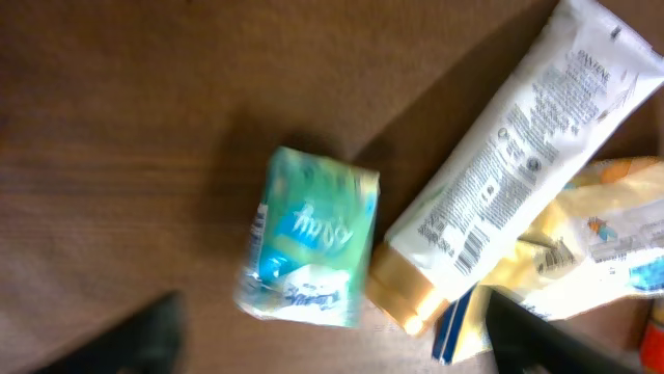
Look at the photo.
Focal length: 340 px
Which sideways error, left or right from the camera's view, does the tube have when the gripper is the reference?
=> right
If this photo were printed on thin paper and viewed from the back against a light, which side would the tube be on, right or left?
=> left
